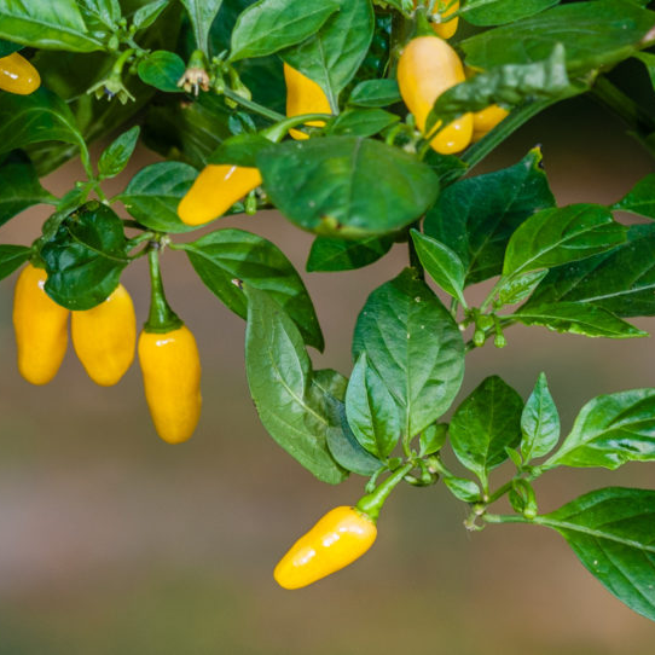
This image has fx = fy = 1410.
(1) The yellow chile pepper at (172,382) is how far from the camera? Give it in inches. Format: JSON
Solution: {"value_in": 15.0}
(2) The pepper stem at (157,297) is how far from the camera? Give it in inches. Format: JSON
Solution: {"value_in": 15.0}
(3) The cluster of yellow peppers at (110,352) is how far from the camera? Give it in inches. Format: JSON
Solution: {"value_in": 15.0}
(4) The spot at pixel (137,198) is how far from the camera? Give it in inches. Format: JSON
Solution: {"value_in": 14.1}
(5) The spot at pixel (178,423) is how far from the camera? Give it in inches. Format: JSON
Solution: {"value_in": 15.2}
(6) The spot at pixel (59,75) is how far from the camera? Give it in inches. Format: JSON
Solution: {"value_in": 15.7}
